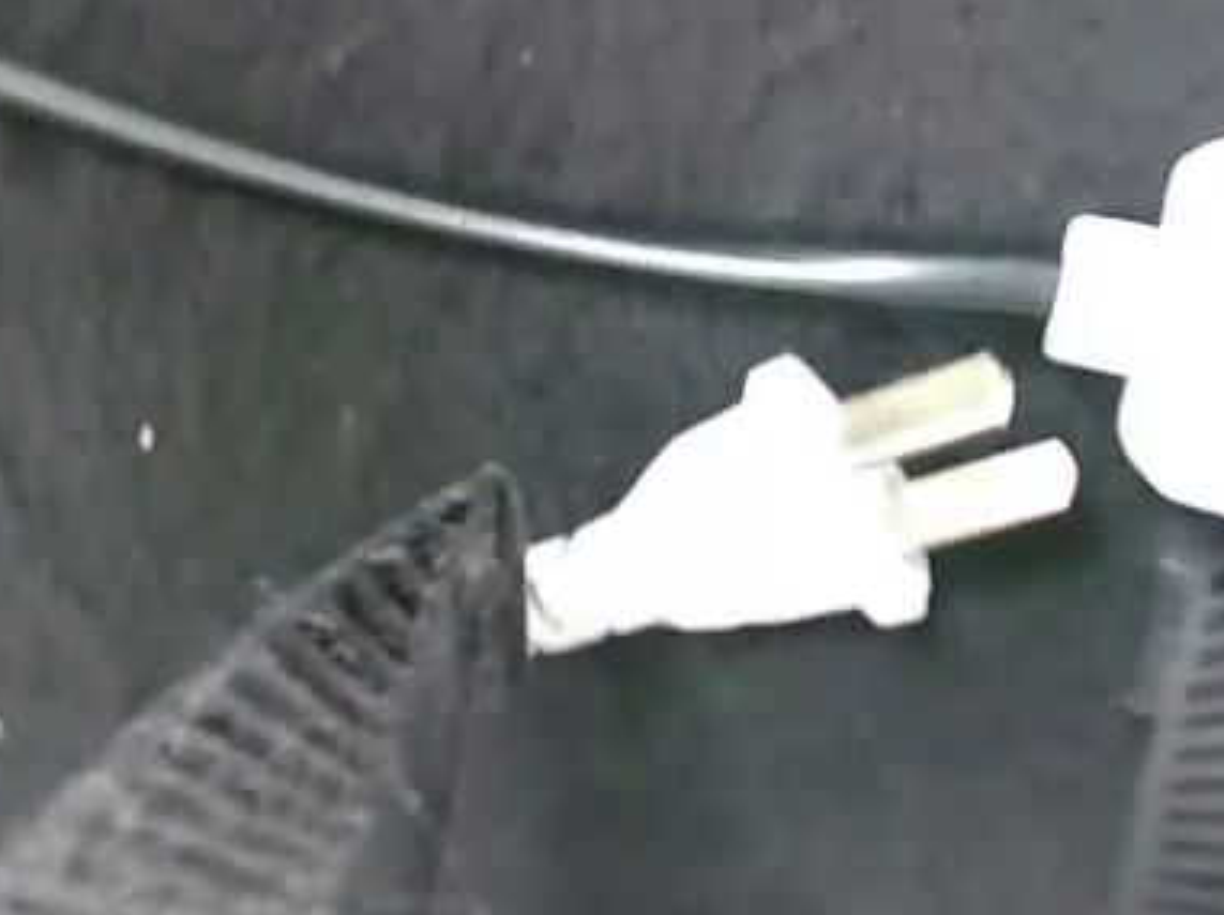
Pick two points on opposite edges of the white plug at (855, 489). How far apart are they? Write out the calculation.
True size ≈ 3.9 cm
Opposite edges: (614, 508), (1075, 473)
Apparent size = √((1075 − 614)² + (508 − 473)²) = 462 px
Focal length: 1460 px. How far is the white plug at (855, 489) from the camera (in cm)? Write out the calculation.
Distance from the camera = focal length × true size ÷ apparent size = 1460 × 3.9 ÷ 462 = 12.3 cm
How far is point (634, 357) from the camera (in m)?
0.13
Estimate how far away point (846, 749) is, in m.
0.13
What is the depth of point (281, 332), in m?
0.14
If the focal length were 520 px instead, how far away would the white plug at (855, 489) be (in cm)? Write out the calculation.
Distance from the camera = focal length × true size ÷ apparent size = 520 × 3.9 ÷ 462 = 4.4 cm
